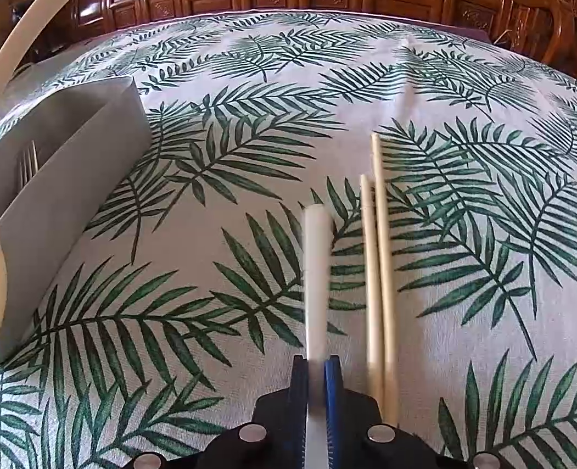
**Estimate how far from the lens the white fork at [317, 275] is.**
Around 146 mm.

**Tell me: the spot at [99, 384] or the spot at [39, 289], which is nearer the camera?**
The spot at [99, 384].

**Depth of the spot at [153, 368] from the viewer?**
The camera is 129 mm from the spot at [153, 368].

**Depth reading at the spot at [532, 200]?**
It's 181 mm away.

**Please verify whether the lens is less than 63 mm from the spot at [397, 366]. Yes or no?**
no

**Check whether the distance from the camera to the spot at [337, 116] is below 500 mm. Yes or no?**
yes

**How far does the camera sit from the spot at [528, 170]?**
Its depth is about 201 mm.

